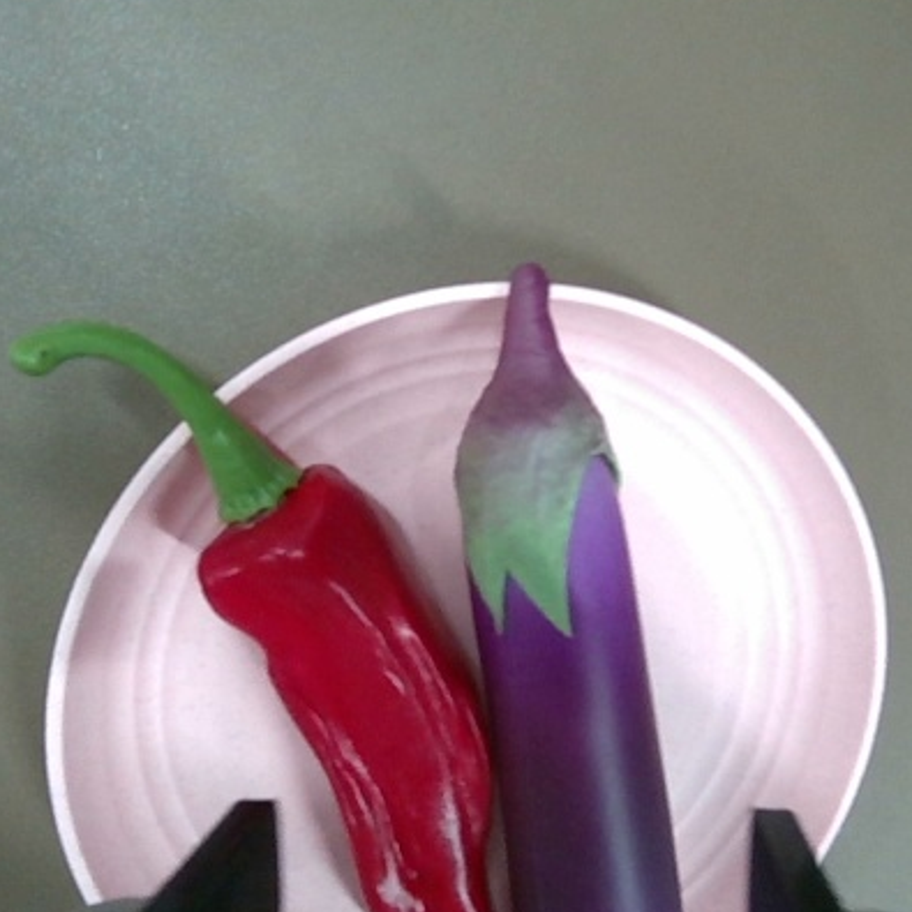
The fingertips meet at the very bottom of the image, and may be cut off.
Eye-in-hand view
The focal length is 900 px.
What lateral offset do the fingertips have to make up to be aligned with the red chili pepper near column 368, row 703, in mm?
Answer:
left by 32 millimeters
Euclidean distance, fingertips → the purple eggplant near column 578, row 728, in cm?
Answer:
about 3.2 centimeters
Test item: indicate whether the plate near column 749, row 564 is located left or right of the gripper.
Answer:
right
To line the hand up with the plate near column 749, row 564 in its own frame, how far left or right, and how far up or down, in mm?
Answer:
right by 59 millimeters; up by 46 millimeters
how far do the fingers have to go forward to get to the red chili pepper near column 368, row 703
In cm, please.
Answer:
about 2.3 centimeters
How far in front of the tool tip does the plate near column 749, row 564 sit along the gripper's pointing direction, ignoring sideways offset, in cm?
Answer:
about 8.3 centimeters
